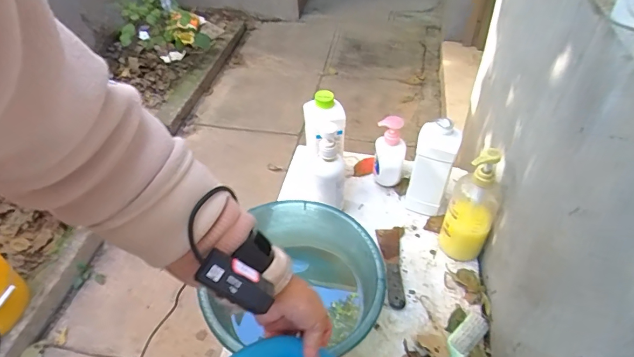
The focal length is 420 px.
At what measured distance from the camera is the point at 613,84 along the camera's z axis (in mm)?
425

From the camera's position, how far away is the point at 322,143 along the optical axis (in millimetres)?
812

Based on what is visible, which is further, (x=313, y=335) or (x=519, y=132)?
(x=519, y=132)

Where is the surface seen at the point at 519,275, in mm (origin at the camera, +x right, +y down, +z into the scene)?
(299, 143, 615)

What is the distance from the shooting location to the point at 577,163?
477 millimetres

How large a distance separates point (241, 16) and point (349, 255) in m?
1.904

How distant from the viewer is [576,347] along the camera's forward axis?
0.429 metres

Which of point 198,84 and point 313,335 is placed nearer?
point 313,335

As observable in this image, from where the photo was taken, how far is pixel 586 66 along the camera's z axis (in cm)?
49.1

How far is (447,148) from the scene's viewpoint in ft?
2.599

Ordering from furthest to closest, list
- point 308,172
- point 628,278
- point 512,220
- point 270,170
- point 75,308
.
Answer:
point 270,170 > point 75,308 > point 308,172 > point 512,220 > point 628,278

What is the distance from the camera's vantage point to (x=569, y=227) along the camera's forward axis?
48.3 cm

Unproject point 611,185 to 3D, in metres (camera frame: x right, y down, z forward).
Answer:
(0.285, 0.007, 0.405)

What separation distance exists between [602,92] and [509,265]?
0.318 m

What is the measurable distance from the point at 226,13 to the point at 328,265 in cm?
187.4

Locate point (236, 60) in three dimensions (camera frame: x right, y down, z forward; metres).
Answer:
(-0.407, -0.601, 2.120)

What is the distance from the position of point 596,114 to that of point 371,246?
417mm

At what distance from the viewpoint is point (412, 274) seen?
82.6 cm

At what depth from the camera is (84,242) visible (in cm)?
129.8

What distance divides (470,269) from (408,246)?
0.423ft

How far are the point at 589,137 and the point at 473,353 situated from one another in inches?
16.60

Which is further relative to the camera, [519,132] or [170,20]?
[170,20]

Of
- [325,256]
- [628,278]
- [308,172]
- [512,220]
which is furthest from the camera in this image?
[308,172]
